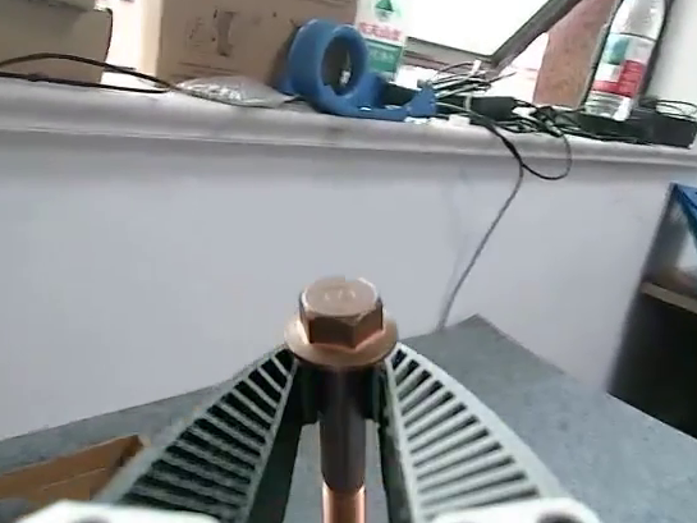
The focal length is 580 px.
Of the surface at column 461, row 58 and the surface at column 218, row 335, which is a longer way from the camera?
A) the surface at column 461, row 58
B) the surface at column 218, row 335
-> A
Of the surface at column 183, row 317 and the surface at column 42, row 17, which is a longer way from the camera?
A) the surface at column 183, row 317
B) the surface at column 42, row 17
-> A
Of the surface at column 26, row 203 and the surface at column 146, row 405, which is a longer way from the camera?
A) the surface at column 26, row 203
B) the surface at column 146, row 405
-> B
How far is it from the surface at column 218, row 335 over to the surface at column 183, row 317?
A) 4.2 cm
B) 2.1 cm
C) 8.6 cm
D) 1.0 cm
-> A
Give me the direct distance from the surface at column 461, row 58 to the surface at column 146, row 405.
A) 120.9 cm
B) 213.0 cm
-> A
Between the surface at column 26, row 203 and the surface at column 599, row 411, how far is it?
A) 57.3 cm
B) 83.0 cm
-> A
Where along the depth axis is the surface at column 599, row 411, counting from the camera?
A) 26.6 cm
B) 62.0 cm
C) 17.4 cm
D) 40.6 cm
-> B
